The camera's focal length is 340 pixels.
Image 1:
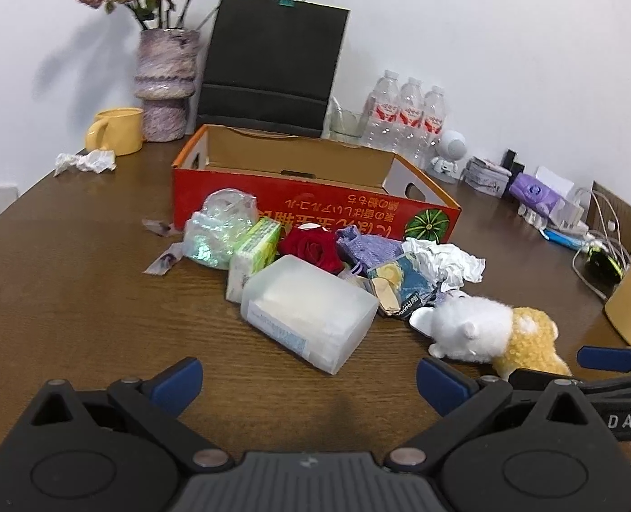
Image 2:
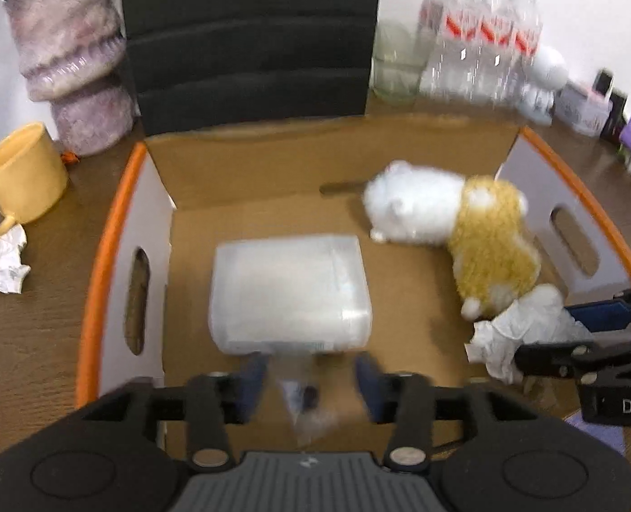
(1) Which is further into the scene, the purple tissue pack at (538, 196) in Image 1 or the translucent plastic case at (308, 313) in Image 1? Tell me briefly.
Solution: The purple tissue pack.
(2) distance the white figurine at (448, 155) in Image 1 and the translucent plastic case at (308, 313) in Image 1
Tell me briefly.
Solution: Looks like 27.6 inches.
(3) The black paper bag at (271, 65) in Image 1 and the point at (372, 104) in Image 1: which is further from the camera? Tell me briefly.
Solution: Probably the point at (372, 104) in Image 1.
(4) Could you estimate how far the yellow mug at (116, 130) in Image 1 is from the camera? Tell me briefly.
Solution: I'd estimate 19.0 inches.
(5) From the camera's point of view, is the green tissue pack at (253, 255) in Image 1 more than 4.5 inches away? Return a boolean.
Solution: true
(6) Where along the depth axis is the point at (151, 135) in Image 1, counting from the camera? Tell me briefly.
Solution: It's roughly 23.4 inches from the lens.
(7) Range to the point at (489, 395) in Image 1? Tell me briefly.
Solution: It's about 3.1 inches away.
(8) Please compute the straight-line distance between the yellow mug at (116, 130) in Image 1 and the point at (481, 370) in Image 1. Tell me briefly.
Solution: ~24.5 inches
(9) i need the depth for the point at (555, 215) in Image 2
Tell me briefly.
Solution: Around 9.2 inches.
